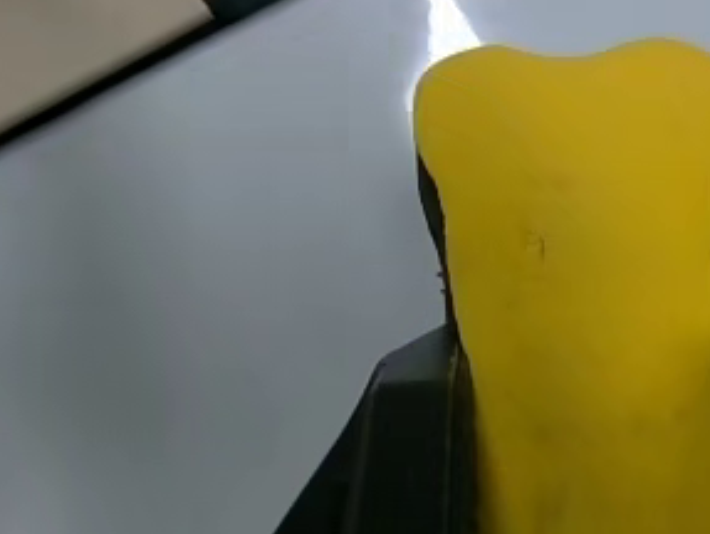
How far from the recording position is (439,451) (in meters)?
0.07

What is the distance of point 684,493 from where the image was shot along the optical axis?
84 mm

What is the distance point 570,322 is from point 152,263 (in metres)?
0.10

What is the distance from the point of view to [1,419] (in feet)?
0.55

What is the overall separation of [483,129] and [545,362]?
0.03 metres

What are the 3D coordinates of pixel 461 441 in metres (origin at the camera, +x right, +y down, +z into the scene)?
(0.009, 0.014, 0.080)

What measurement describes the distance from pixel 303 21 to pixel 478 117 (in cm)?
8.7

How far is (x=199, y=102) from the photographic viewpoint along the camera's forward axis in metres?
0.18

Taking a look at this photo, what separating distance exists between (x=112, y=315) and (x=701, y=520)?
0.11 metres

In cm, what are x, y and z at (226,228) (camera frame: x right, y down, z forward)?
(-2.1, -0.6, 16.9)

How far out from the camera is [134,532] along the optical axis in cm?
15.9

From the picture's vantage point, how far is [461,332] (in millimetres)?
91

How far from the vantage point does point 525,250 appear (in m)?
0.09

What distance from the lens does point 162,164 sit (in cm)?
17.5

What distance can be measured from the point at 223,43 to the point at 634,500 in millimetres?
123

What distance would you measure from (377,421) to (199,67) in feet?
0.38

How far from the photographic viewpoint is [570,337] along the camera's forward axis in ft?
0.29

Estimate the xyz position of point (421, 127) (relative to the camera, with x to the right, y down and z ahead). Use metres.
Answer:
(0.007, -0.014, 0.100)
